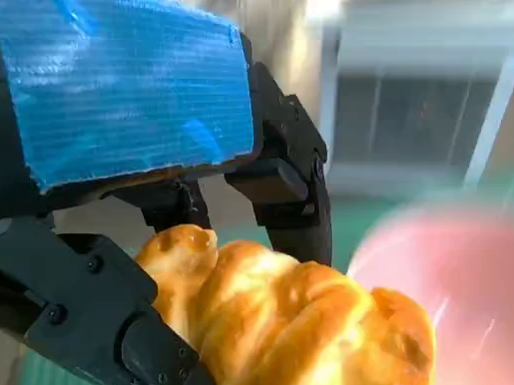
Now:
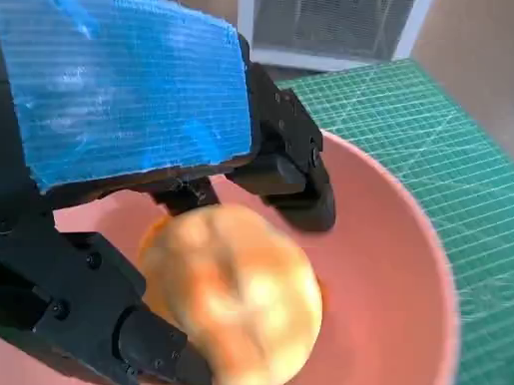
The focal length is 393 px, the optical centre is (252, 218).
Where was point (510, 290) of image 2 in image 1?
out of view
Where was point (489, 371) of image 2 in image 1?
out of view
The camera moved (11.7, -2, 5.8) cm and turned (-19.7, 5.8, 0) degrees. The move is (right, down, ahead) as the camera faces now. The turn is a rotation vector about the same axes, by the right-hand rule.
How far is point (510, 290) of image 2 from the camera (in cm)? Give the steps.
In image 1: out of view, so can't triangulate
Estimated depth ≈ 26.5 cm
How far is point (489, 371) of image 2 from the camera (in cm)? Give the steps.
In image 1: out of view, so can't triangulate
Estimated depth ≈ 23.4 cm
